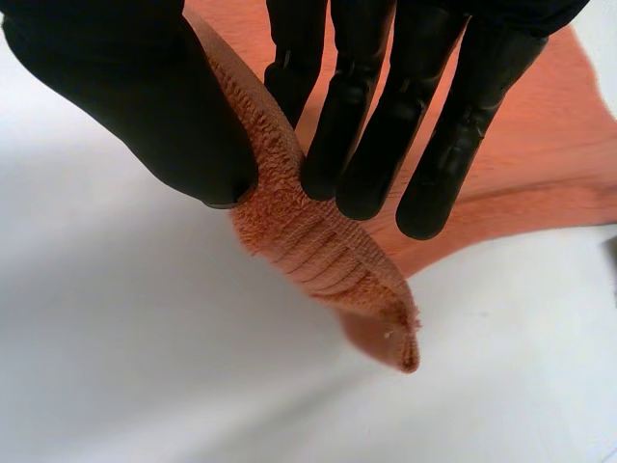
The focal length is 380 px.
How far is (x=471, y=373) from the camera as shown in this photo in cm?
23.5

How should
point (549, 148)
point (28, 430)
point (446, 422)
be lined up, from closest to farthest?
point (28, 430) < point (446, 422) < point (549, 148)

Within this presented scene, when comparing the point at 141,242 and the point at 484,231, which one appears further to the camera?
the point at 484,231

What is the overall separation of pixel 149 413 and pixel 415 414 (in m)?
0.144

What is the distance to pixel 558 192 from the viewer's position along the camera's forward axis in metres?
0.271

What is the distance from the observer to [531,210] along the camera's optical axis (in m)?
0.270

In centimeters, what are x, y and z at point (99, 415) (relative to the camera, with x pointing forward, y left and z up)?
(17.3, 9.4, -8.6)

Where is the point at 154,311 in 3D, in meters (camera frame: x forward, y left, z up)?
(0.186, 0.074, -0.041)

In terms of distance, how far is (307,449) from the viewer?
0.195 meters

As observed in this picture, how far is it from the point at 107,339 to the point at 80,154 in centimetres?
9.2

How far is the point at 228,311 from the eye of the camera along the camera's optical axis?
195 mm

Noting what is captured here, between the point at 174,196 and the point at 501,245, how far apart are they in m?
0.218

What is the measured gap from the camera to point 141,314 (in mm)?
184

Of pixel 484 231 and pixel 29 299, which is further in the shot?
pixel 484 231

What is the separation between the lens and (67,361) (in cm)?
17.3

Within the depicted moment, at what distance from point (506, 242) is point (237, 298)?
0.629 feet

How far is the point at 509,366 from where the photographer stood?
24.6 cm

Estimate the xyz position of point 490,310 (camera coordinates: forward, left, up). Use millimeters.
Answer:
(250, -122, -54)

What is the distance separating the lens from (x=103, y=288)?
0.181m

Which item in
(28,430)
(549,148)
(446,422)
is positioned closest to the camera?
(28,430)

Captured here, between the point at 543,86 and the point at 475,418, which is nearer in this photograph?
the point at 475,418

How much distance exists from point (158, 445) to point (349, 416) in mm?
97

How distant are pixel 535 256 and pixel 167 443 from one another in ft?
0.866
